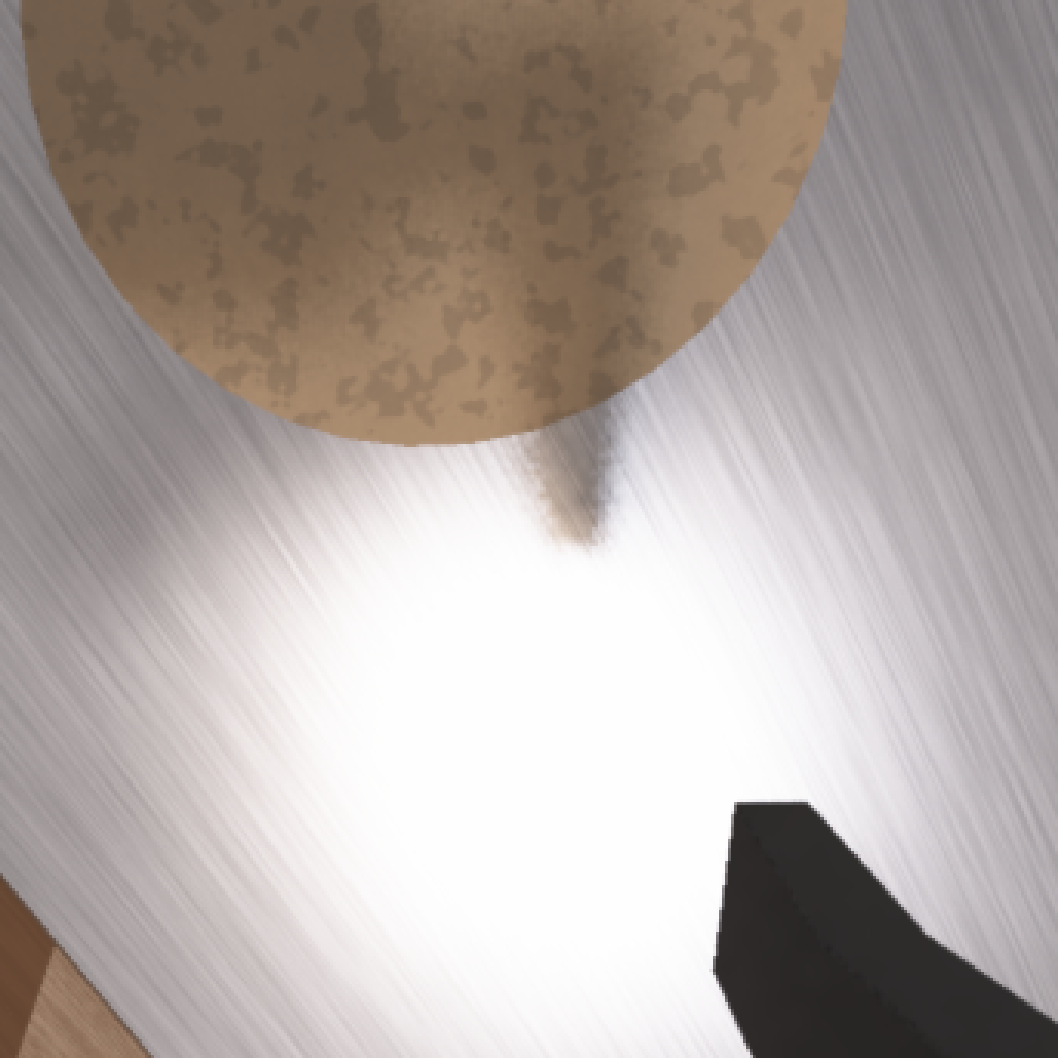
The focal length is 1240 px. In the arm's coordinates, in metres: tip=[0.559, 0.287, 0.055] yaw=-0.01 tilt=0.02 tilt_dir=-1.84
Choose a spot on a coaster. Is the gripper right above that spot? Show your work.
Coaster: pixel (430, 137)
Where the gripper would land: (337, 682)
Error right in the image ≈ 0.011 m
Error up in the image ≈ 0.072 m
Image right, in the arm's axes = (cos(yaw), sin(yaw)) = (cos(-0.01), sin(-0.01)) = (1.000, -0.010)
Image up, in the arm's axes = (-sin(yaw), cos(yaw)) = (0.010, 1.000)
Move = error right × image right + error up × image up = 0.011 × (1.000, -0.010) + 0.072 × (0.010, 1.000) = (0.012, 0.072) m
Target = tip + move = (0.559, 0.287) + (0.012, 0.072) = (0.571, 0.359) m
Length of the move = √(0.012² + 0.072²) = 0.073 m
Lined up (within 0.02 m)? 0.073 ≥ 0.02, so no
